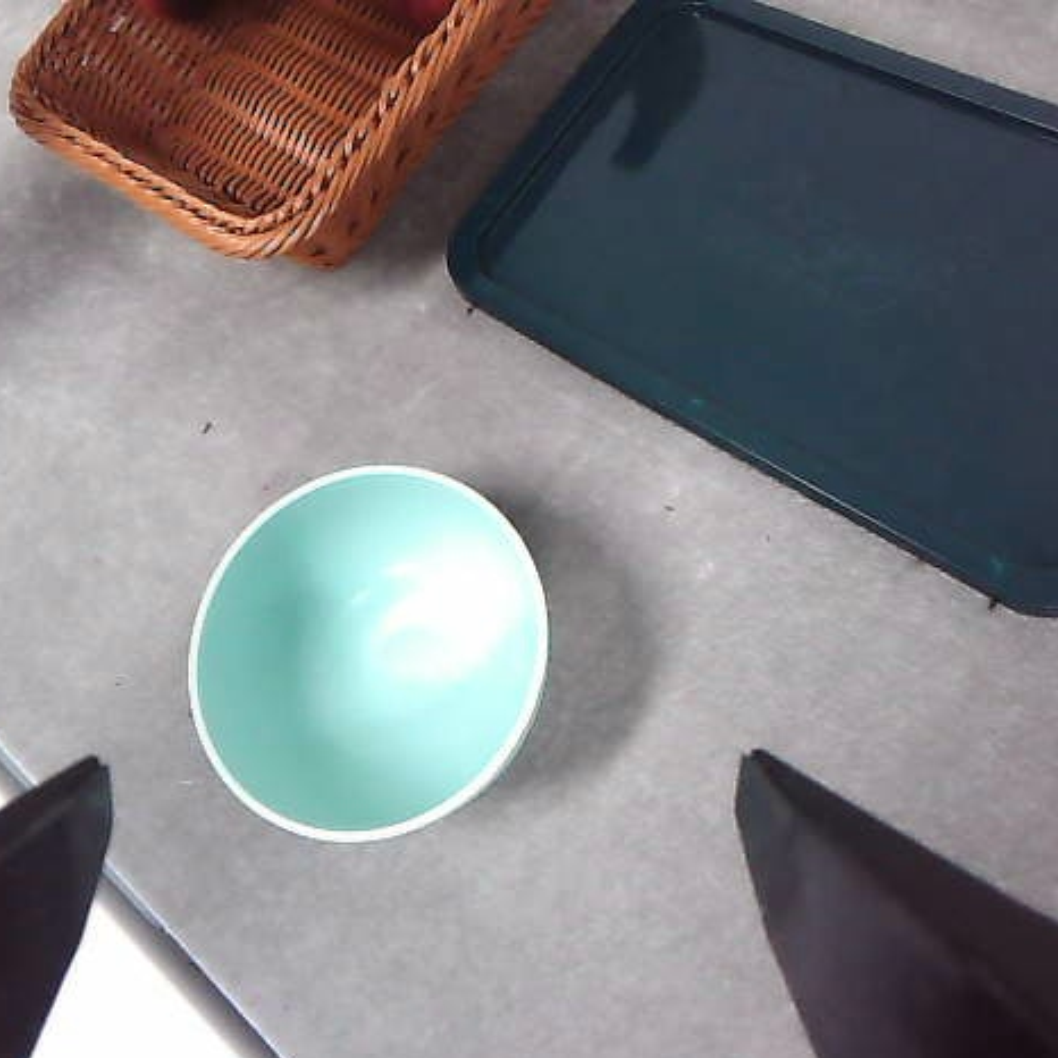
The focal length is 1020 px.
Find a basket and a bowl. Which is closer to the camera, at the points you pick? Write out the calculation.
Basket: pixel (262, 112), depth: about 47.3 cm
Bowl: pixel (366, 650), depth: about 37.4 cm
Comparison: 37.4 < 47.3
Closer: bowl
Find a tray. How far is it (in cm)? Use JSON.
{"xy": [818, 273], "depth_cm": 36.5}
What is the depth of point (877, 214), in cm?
36.6
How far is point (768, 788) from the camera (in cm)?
11.2
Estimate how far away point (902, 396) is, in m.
0.342
